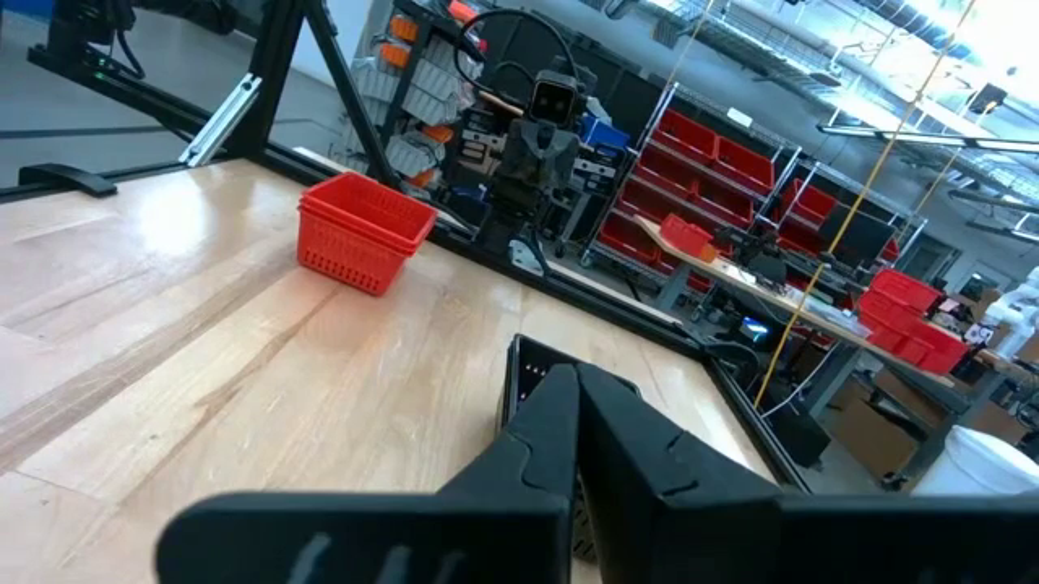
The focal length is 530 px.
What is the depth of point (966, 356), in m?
2.77
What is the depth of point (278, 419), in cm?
31.5
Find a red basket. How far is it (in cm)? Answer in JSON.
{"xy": [366, 226], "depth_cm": 47.1}
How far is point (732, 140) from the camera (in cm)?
436.1
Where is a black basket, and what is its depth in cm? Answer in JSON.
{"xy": [531, 356], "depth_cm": 41.6}
